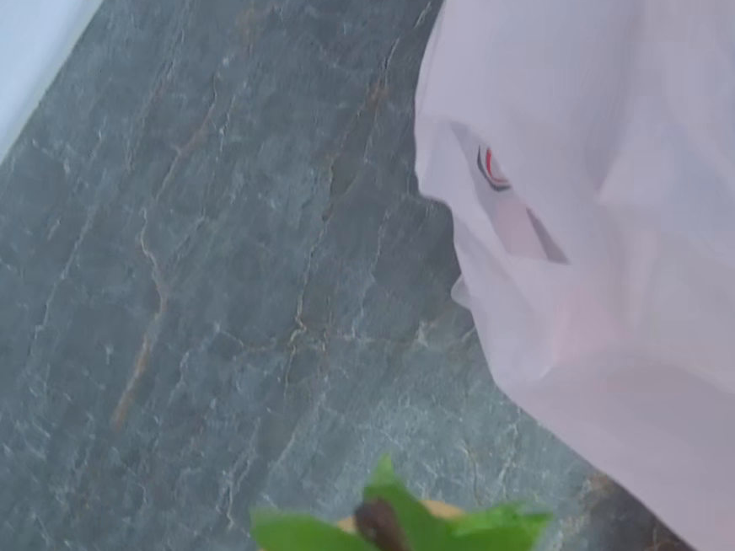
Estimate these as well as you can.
| real distance the point at (276, 301) to the point at (108, 505) | 6 inches |
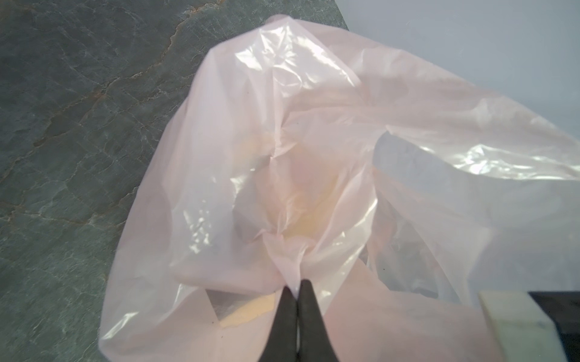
| real distance the point at (159, 13) to the point at (76, 312) | 13 inches |
